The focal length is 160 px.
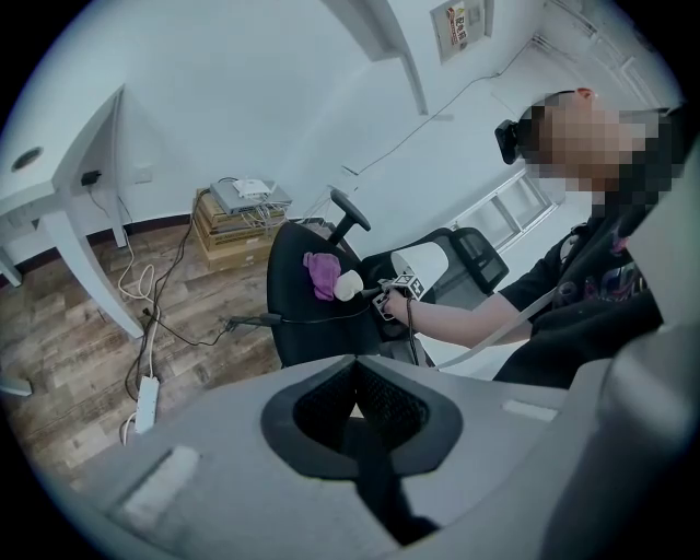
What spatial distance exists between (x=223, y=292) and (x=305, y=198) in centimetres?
91.8

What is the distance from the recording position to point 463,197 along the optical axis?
1093 millimetres

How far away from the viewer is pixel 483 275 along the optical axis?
2.176 ft

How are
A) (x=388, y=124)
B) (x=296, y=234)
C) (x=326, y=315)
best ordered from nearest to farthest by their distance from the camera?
(x=326, y=315) → (x=296, y=234) → (x=388, y=124)

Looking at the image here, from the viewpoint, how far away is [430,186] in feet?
3.85

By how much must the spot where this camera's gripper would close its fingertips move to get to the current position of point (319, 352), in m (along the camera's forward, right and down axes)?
(0.311, -0.097, 0.157)

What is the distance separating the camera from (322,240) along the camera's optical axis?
0.67 m

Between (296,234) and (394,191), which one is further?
(394,191)

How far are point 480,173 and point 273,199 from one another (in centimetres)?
147.6

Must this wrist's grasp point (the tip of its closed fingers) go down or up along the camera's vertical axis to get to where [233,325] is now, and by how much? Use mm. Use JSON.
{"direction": "down", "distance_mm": 191}

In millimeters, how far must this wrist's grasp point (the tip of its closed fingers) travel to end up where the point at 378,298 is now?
413

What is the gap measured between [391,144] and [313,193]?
74.5 centimetres

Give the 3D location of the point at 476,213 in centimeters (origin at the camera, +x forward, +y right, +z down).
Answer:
(108.4, 97.5, -48.8)

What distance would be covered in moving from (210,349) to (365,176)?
5.328ft

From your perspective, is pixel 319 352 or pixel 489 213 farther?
pixel 489 213

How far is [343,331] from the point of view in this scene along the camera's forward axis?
53.3cm

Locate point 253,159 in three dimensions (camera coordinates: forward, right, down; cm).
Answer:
(71.5, -54.7, -64.0)

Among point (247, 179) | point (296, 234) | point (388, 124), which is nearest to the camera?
point (296, 234)

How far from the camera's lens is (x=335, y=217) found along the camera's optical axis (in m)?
1.67

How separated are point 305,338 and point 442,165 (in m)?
1.48

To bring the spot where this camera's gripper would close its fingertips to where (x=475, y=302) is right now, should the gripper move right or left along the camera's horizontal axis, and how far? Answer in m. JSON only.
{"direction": "right", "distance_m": 0.557}

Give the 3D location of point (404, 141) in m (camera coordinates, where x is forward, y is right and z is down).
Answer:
(1.101, 0.419, -1.096)

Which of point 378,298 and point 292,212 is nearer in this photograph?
point 378,298

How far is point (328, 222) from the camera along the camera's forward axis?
1728 millimetres

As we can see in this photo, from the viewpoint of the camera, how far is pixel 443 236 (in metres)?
0.81

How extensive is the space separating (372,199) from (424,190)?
0.46 meters

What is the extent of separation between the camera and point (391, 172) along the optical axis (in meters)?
1.25
